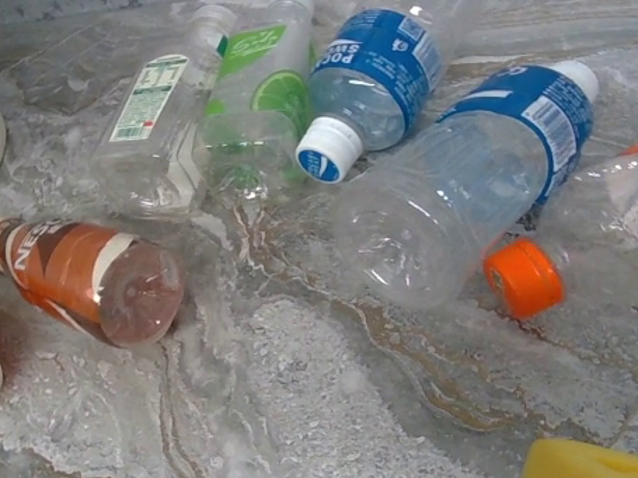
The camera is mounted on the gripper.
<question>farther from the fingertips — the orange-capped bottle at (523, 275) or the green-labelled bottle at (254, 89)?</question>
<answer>green-labelled bottle</answer>
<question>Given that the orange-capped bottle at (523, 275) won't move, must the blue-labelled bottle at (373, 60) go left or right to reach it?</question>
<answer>right</answer>
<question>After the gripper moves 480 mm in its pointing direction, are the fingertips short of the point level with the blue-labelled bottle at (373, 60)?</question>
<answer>No.</answer>
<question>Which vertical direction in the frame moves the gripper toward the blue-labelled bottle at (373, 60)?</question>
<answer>up</answer>
